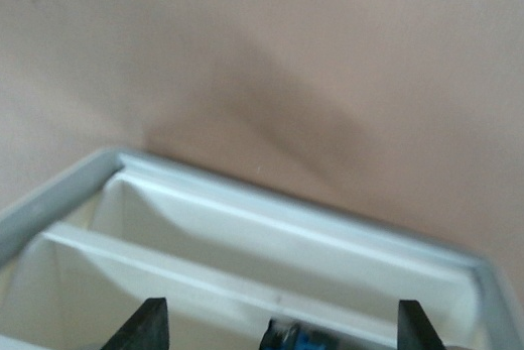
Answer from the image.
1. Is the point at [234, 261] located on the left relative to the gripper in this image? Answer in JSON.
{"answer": true}
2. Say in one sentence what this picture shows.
A white, divided container with a grey rim is seen up close against a plain beige surface, with dark gripper tips at the bottom edge.
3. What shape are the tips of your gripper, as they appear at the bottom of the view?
Angular, with slanted edges
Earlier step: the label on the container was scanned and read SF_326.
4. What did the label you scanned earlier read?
SF_326
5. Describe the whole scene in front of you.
A pale container split by a divider fills the lower part of the view, and a plain beige surface fills the upper part. My two dark gripper tips reach in from the bottom, with a dark object with a bit of blue on it between them. The image is somewhat blurry, and a soft shadow falls on the beige surface.
